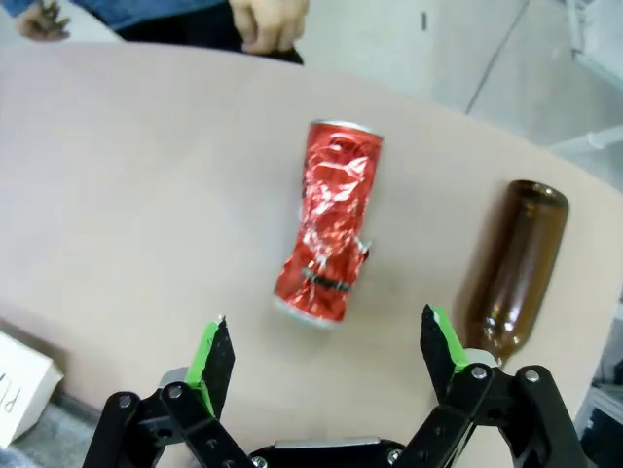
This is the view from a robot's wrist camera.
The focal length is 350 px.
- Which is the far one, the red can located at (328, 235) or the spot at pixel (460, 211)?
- The spot at pixel (460, 211)
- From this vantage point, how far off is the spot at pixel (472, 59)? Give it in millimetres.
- ~1098mm
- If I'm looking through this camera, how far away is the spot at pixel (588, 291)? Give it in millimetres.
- ~251mm
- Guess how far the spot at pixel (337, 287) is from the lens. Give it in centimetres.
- ~22cm
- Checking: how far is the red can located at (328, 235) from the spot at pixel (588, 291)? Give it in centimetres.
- ~25cm
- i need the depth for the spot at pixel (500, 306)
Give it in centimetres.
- ~22cm
